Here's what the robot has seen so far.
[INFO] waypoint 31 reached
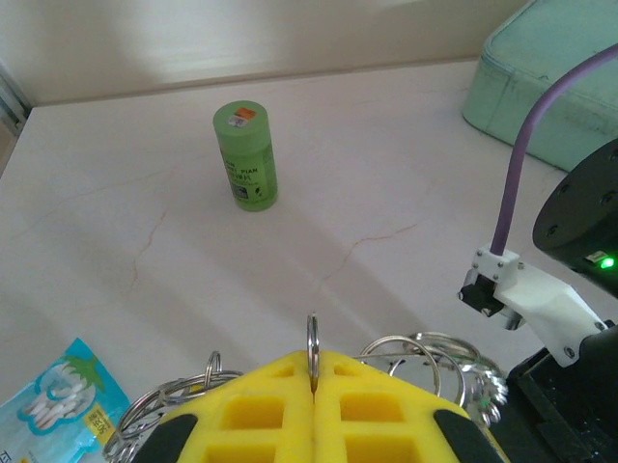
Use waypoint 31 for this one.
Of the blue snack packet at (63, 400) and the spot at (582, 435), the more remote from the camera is the blue snack packet at (63, 400).
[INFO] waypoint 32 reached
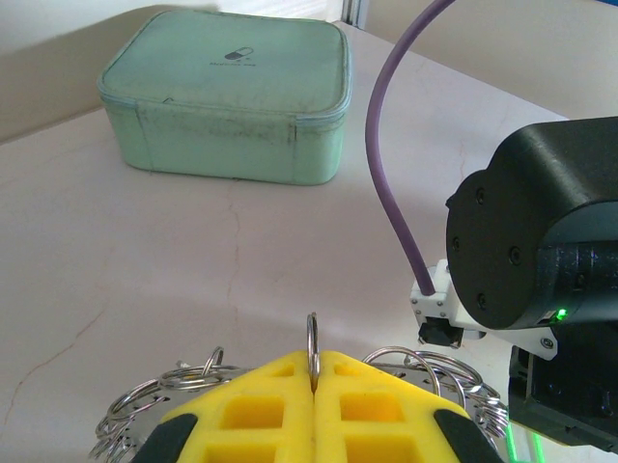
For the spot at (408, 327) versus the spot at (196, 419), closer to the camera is the spot at (196, 419).
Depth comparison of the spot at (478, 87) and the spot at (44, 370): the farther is the spot at (478, 87).
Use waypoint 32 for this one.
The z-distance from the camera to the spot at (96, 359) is 28 cm.
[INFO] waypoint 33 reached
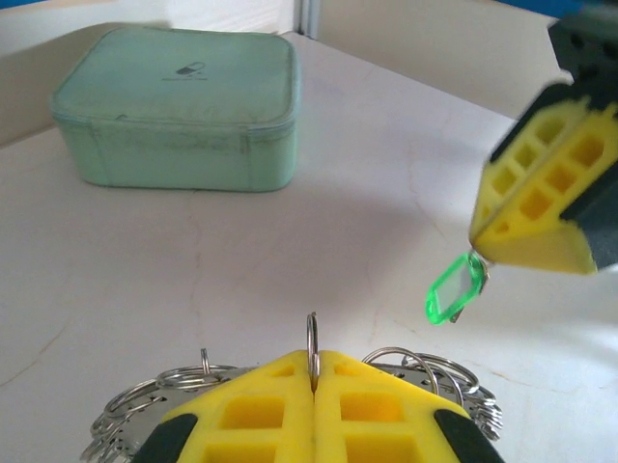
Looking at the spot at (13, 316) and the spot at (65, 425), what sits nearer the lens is the spot at (65, 425).
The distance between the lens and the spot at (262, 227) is 40 cm.
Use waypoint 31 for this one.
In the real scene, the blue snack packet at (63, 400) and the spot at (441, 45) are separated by 64 cm, point to point.
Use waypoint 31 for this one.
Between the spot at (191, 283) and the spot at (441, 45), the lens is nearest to the spot at (191, 283).
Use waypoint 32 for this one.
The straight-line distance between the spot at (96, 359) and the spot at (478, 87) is 63 cm.
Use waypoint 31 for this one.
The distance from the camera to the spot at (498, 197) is 41 cm.
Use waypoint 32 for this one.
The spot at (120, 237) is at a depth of 36 cm.
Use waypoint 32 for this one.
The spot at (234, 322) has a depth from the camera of 31 cm.
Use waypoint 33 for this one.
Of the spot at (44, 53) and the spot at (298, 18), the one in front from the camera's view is the spot at (44, 53).
